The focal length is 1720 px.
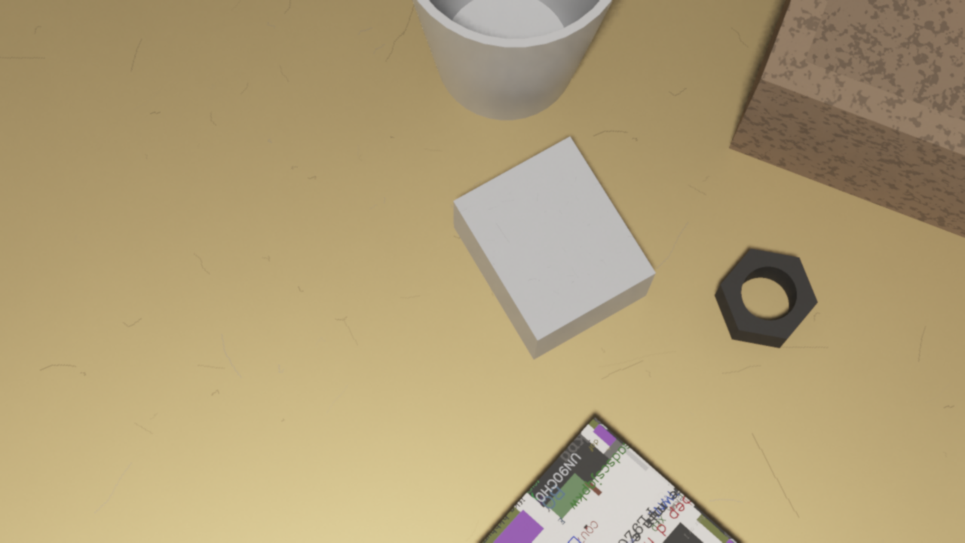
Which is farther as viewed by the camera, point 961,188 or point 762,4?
point 762,4

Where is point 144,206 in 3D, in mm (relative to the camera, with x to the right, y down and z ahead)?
(-131, -25, 666)

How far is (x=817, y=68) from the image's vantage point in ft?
1.982

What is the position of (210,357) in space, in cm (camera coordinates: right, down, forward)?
(-10.3, 3.3, 65.1)

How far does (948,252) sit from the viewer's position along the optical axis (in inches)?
26.20

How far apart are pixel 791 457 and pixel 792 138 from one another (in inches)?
4.71

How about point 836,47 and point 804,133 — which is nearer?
point 804,133

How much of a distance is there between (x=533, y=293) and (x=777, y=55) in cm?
12.2

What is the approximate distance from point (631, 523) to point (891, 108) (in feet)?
0.566

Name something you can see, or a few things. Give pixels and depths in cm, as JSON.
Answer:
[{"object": "block", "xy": [552, 247], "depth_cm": 62.9}]

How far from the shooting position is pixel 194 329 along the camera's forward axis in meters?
0.654

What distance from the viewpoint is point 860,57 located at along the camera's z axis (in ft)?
2.239

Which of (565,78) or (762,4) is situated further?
(762,4)

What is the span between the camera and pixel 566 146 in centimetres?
63.9

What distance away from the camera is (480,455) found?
643 mm

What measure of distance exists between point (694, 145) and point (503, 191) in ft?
0.291

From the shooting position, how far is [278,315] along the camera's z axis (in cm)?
65.6

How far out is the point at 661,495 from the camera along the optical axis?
616 millimetres
